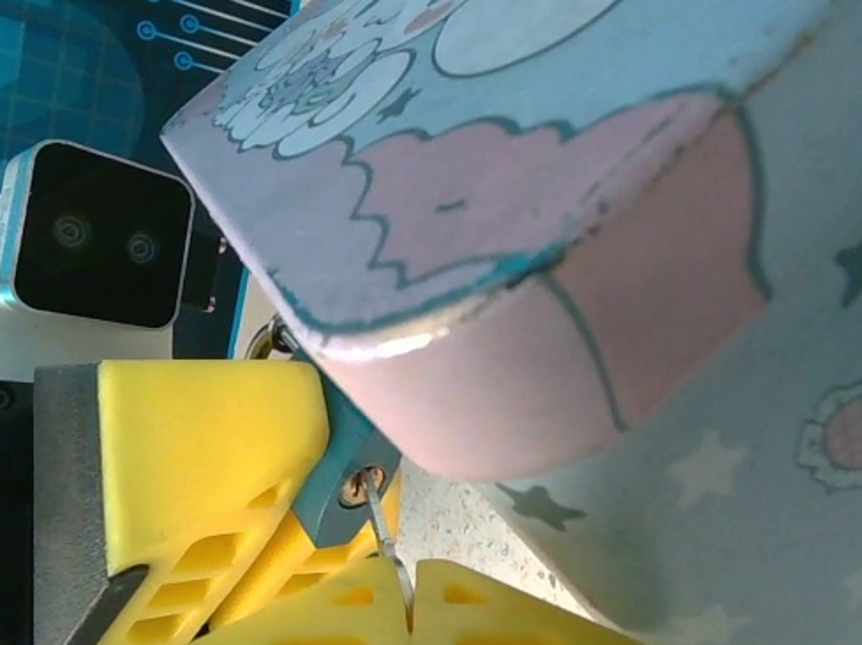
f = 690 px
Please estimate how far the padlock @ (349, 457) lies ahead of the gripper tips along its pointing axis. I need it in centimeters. 1.6
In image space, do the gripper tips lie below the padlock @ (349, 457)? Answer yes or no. Yes
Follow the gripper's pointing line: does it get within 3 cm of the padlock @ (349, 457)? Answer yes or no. Yes
